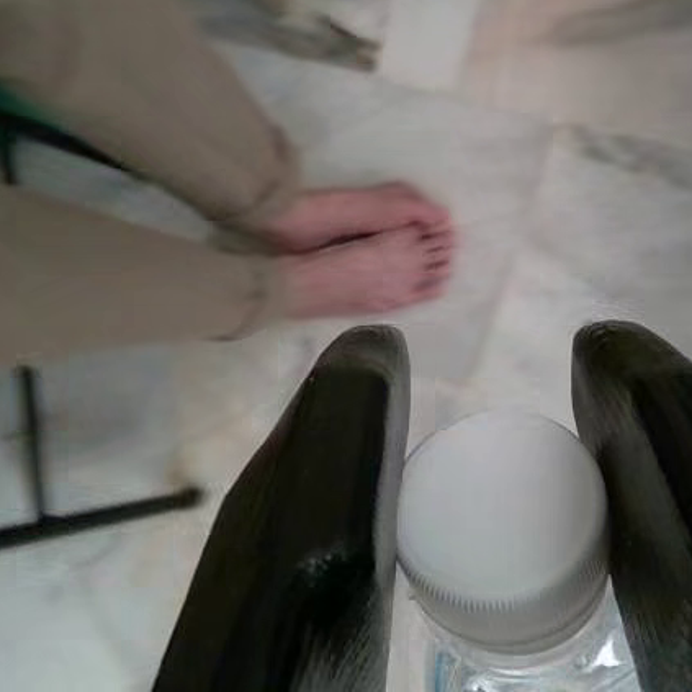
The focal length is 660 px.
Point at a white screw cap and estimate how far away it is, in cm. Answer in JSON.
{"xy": [503, 527], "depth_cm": 7.8}
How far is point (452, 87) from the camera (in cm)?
79.7
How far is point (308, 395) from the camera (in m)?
0.08
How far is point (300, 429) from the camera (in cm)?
6.9
